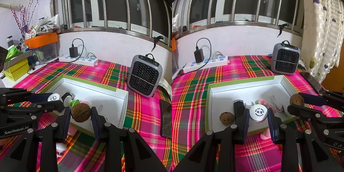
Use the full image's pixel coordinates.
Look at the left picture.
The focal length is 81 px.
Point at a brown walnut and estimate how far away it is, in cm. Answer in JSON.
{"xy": [81, 112], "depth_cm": 10.6}
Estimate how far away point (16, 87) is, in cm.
33.9
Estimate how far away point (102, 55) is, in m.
0.482
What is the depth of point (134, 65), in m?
0.213
